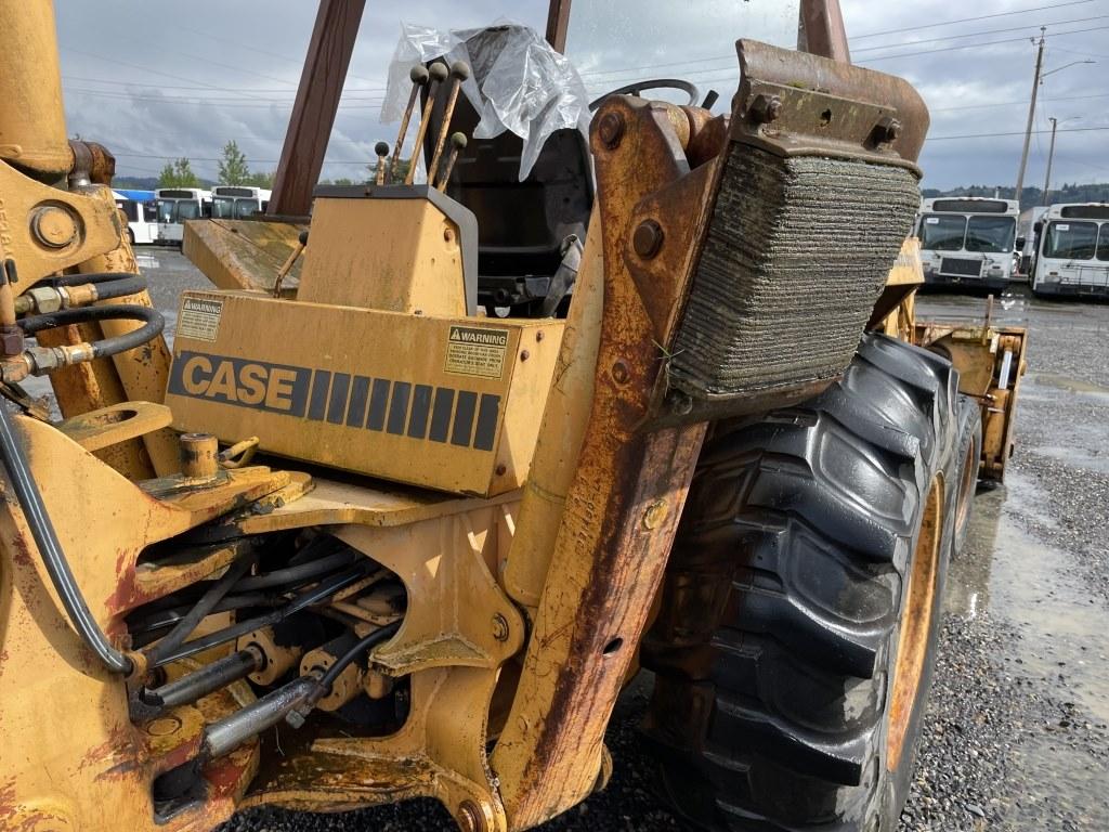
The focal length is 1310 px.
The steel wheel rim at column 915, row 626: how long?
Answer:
2.2 feet
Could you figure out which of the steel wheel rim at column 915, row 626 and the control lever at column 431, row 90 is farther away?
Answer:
The steel wheel rim
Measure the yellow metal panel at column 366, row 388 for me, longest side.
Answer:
2.2 feet
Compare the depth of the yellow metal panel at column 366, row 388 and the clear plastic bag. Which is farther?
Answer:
The clear plastic bag
